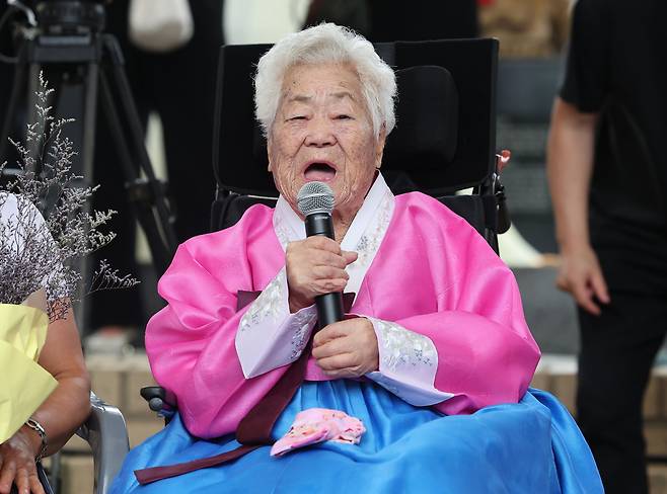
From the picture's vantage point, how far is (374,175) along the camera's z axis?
17.2 feet

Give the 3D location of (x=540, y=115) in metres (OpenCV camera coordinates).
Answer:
(0.71, -0.45, 10.20)

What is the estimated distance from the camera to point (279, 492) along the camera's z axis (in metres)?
4.24

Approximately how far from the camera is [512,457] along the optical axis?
4.48 meters

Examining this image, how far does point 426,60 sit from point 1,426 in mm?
1999

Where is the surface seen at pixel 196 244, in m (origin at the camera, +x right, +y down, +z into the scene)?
(-0.24, 0.00, 5.17)

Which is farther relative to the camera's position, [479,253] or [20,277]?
[479,253]

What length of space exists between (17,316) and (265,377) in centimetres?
89

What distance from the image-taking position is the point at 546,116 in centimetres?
1020

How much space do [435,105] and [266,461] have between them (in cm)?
124

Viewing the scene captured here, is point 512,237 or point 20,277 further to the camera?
point 512,237

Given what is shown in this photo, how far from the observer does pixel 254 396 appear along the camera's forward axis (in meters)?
4.76

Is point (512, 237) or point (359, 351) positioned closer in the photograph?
point (359, 351)

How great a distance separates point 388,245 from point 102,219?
109 cm

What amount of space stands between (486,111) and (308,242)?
4.14 feet

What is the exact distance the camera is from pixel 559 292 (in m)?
9.54

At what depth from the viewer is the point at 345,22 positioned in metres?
8.14

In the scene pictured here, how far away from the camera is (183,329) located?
4930 millimetres

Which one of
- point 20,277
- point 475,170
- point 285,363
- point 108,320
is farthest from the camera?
point 108,320

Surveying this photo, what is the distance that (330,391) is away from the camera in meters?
4.81

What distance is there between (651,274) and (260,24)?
2545mm

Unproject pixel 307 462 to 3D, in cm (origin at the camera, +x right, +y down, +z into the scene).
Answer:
(-4, 32, 436)

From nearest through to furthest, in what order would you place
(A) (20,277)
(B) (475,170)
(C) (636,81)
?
(A) (20,277), (B) (475,170), (C) (636,81)
